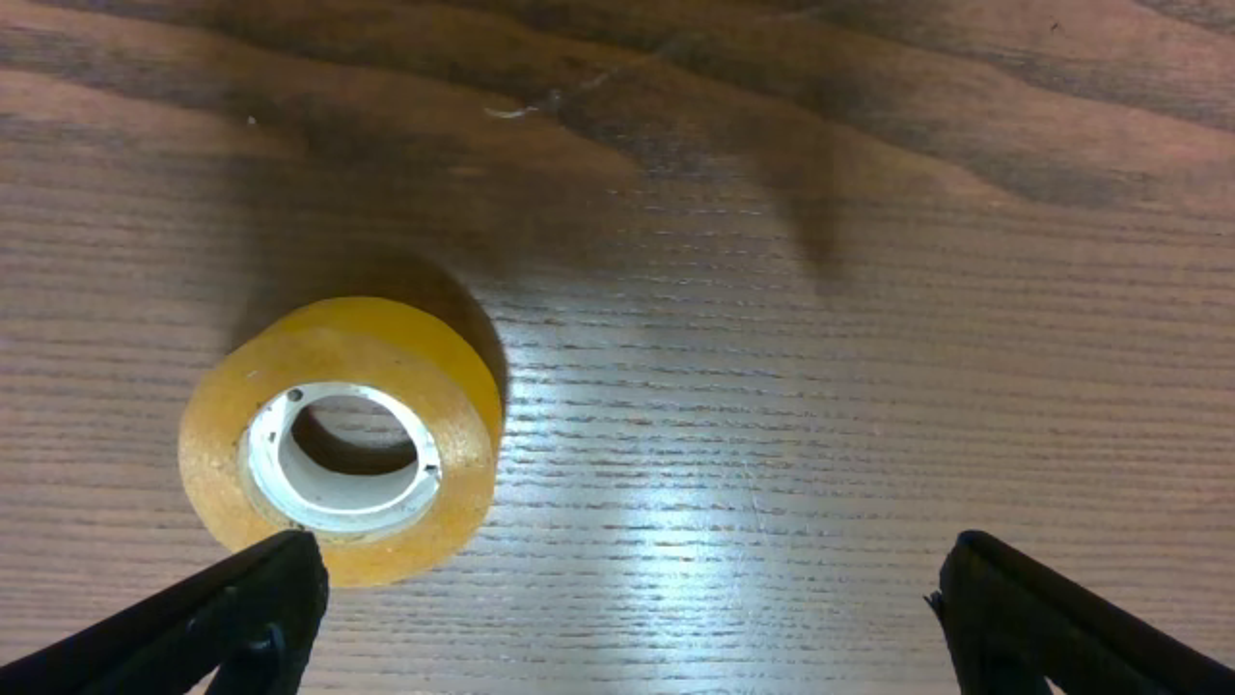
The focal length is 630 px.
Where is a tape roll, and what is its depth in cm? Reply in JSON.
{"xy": [367, 348], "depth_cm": 10.6}
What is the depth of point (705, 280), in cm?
12.8
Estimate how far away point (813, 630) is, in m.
0.164
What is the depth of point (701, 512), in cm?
14.7
